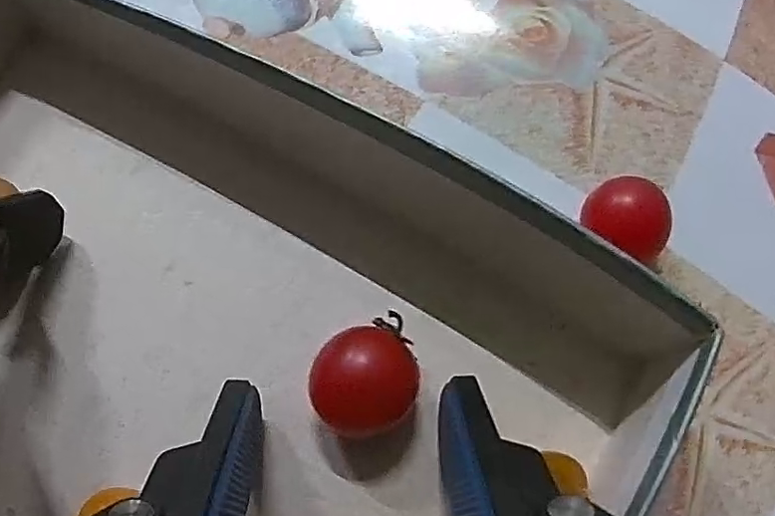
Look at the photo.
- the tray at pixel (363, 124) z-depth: 0.12 m.
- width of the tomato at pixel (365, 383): 0.02 m.
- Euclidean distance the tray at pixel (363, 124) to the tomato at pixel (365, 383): 0.05 m.
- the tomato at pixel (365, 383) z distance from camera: 0.11 m.
